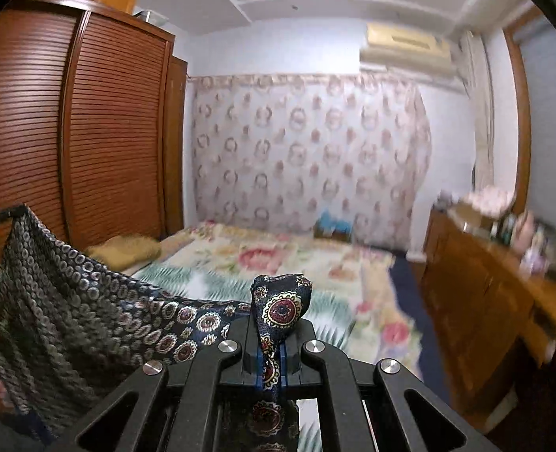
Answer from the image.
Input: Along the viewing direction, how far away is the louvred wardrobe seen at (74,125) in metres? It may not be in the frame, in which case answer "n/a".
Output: 0.7
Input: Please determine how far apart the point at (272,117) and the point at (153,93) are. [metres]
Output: 1.2
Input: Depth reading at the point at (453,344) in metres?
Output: 1.1
